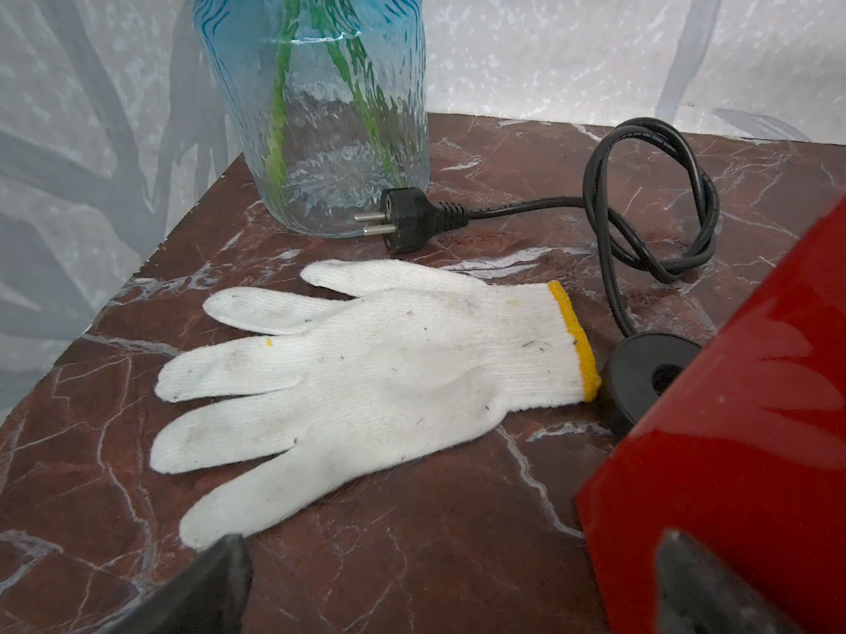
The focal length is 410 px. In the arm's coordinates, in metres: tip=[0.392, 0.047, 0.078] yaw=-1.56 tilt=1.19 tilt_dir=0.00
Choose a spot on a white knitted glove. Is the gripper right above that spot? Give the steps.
White knitted glove: at (378, 372)
Going straight down, the gripper lands at: (450, 607)
Offset right in the picture ≈ -0.035 m
Offset up in the picture ≈ 0.090 m
Picture right, in the arm's axes = (cos(yaw), sin(yaw)) = (cos(-1.56), sin(-1.56)) = (0.011, -1.000)
Picture up, in the arm's axes = (-sin(yaw), cos(yaw)) = (1.000, 0.011)
Move = offset right · picture right + offset up · picture up = -0.035 · (0.011, -1.000) + 0.090 · (1.000, 0.011) = (0.090, 0.036) m
Target = tip + move = (0.392, 0.047) + (0.090, 0.036) = (0.482, 0.083) m
Distance to move = √(0.090² + 0.036²) = 0.097 m
Lined up (within 0.02 m)? 0.097 ≥ 0.02, so no
